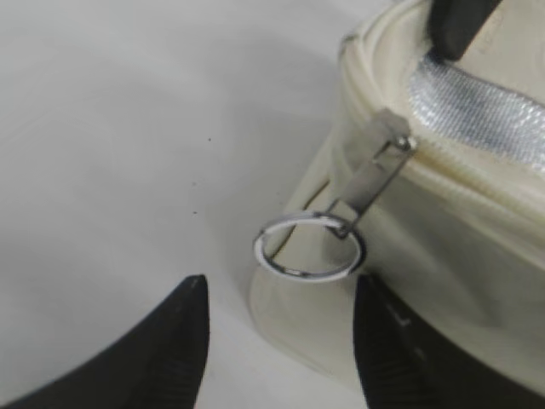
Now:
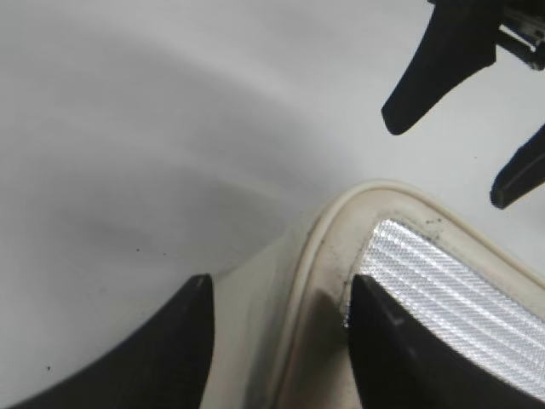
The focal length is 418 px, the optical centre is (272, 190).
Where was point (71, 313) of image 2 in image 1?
[239, 109]
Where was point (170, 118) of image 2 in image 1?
[322, 29]
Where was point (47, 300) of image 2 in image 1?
[223, 97]
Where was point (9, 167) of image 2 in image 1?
[208, 22]
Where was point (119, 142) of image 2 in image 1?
[284, 31]
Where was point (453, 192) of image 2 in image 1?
out of view
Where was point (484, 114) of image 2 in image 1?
out of view
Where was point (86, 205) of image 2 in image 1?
[257, 56]
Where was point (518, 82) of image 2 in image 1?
out of view
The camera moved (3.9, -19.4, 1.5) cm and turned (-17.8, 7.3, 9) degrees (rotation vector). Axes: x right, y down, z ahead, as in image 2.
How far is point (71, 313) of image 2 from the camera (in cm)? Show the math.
In image 1: (239, 109)
Lens distortion: small
With the camera's turn undone = (239, 109) rotated by (17.8, -7.3, -9) degrees = (152, -31)
Disparity in y = -31 − 313 = -344 px
Pixels from centre = -31 − 190 = -221 px
Depth = (focal length × move down − pixels from centre × move ahead) / disparity = (418 × (-19.4) − (-221) × 1.5) / (-344) = (-8109.2 − (-331.5)) / (-344) = -7777.7 / (-344) = 22.6 cm
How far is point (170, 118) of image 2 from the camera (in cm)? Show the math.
In image 1: (322, 29)
Lens distortion: small
With the camera's turn undone = (322, 29) rotated by (17.8, -7.3, -9) degrees = (230, -148)
Disparity in y = -148 − 118 = -266 px
Pixels from centre = -148 − 190 = -338 px
Depth = (focal length × move down − pixels from centre × move ahead) / disparity = (418 × (-19.4) − (-338) × 1.5) / (-266) = (-8109.2 − (-507)) / (-266) = -7602.2 / (-266) = 28.6 cm
